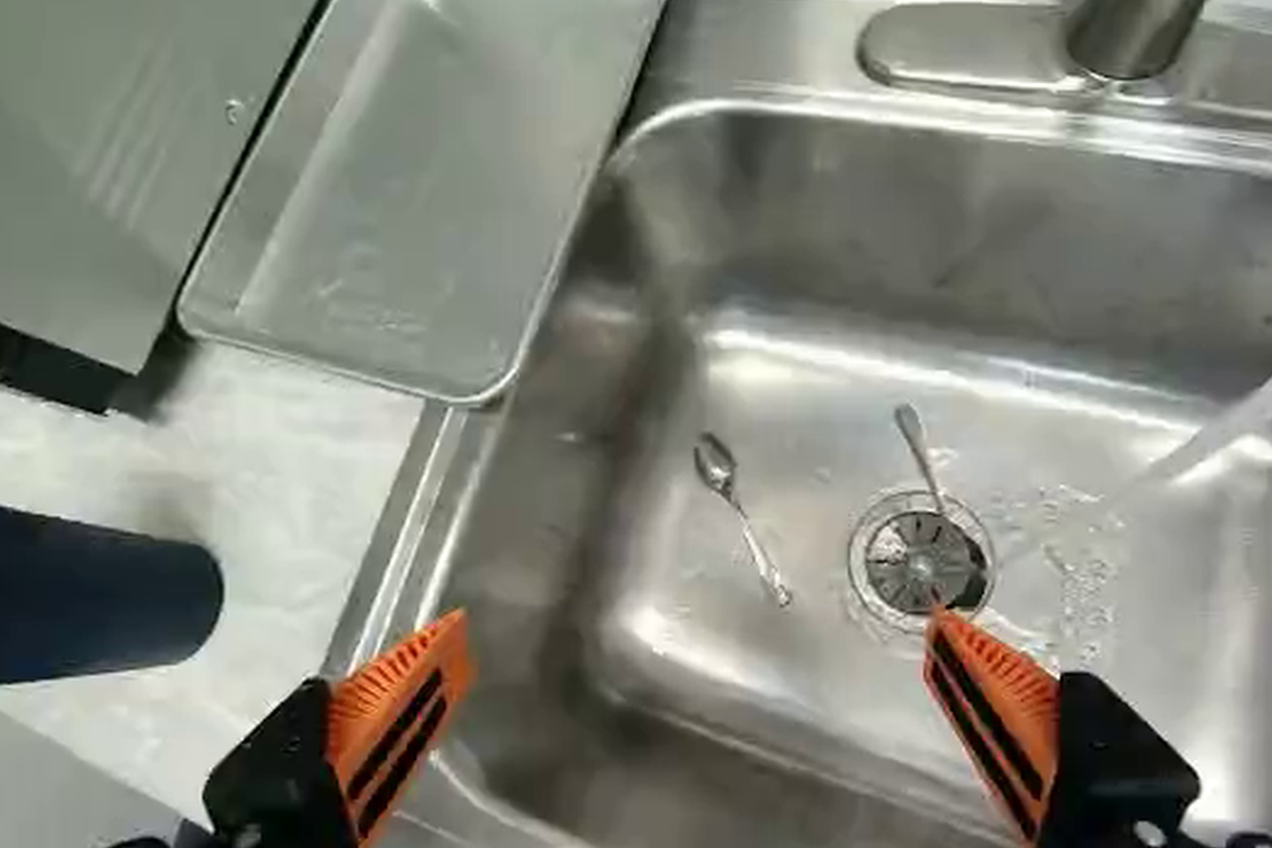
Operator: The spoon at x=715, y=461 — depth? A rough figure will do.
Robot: About 51 cm.
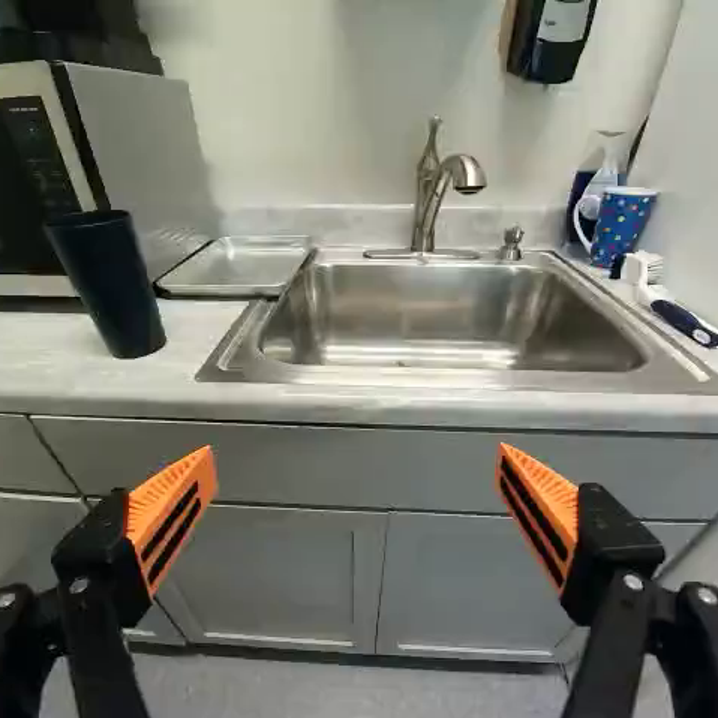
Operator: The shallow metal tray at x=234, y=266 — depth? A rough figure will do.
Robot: About 77 cm.
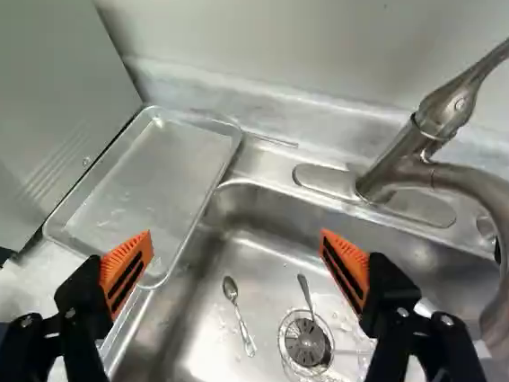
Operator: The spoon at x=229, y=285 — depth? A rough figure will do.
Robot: About 50 cm.
